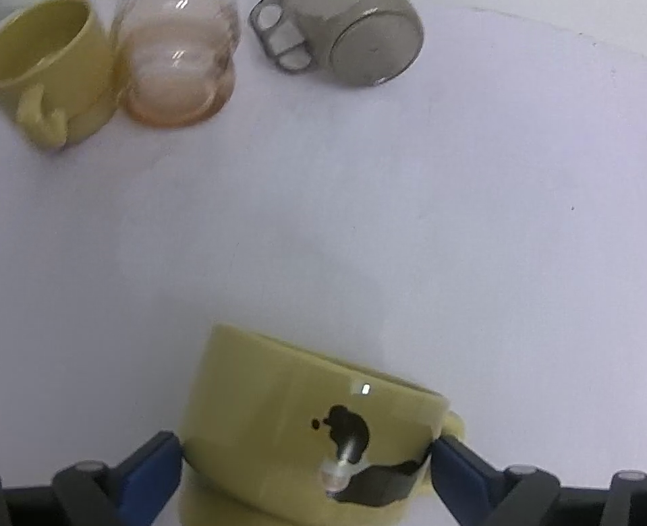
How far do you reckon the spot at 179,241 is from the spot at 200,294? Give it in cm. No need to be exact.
The direct distance between the spot at 179,241 and the spot at 200,294 works out to 3 cm.

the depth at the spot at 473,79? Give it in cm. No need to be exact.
The depth at the spot at 473,79 is 31 cm.

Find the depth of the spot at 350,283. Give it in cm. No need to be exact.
The camera is separated from the spot at 350,283 by 24 cm.

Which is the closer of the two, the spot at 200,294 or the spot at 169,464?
Between the spot at 200,294 and the spot at 169,464, the one closer to the camera is the spot at 169,464.

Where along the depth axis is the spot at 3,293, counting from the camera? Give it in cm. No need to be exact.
Along the camera's viewing axis, the spot at 3,293 is 24 cm out.

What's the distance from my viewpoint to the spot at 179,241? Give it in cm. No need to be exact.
From where the picture was taken, the spot at 179,241 is about 26 cm away.

